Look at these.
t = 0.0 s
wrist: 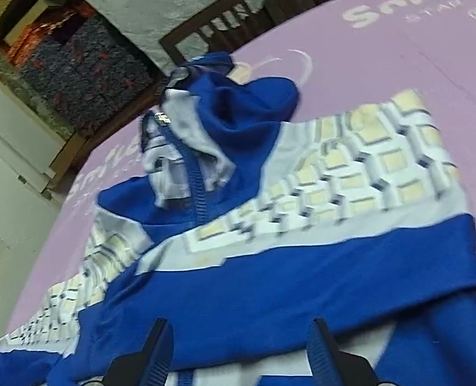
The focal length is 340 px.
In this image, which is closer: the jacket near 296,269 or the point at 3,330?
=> jacket near 296,269
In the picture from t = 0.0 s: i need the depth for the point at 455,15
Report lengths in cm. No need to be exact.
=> 27
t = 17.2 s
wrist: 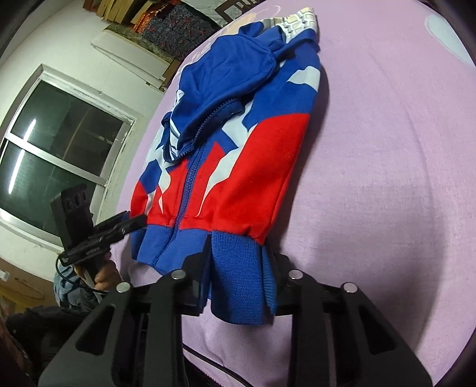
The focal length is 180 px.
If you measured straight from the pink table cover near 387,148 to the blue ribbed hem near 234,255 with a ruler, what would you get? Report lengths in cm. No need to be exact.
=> 12
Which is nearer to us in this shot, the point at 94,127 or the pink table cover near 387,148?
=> pink table cover near 387,148
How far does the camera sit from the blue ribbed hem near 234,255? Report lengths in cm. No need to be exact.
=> 10
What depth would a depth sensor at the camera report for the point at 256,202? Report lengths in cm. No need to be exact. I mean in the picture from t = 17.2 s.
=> 11
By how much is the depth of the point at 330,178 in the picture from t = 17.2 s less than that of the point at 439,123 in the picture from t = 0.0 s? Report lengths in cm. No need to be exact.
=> 9
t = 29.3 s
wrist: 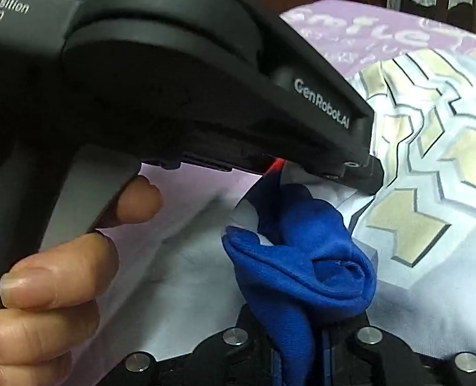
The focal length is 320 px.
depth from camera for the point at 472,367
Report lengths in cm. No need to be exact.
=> 5
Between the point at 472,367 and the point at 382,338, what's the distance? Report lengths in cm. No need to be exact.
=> 3
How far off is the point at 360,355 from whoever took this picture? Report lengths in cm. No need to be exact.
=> 7
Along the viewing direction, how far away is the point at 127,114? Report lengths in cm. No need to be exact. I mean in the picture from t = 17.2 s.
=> 114
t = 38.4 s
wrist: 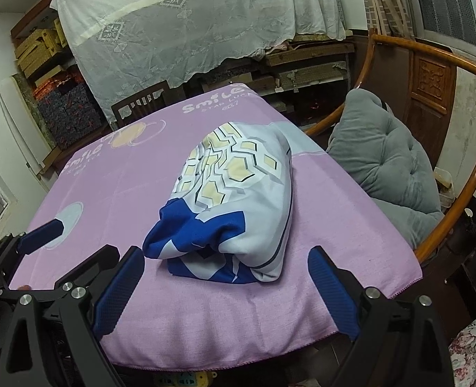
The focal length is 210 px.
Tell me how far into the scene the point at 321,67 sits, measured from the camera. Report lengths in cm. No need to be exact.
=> 119
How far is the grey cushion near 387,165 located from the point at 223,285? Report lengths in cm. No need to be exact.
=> 42
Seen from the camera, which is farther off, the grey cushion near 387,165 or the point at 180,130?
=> point at 180,130
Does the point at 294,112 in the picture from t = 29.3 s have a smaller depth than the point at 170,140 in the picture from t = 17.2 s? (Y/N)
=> Y.
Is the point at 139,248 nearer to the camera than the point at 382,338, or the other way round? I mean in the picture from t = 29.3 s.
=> point at 382,338
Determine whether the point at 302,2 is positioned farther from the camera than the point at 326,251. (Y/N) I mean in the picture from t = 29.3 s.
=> Y.
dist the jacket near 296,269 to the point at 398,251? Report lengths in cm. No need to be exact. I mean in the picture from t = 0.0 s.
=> 6
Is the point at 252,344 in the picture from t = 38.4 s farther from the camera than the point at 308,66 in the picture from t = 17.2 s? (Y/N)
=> Y.
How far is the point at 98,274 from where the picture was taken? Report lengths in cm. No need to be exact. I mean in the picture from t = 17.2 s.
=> 20
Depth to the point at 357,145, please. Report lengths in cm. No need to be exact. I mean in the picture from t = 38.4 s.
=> 43
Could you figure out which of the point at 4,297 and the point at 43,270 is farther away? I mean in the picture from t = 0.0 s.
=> point at 4,297
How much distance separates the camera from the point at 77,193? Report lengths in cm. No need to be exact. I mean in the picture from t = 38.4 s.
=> 46
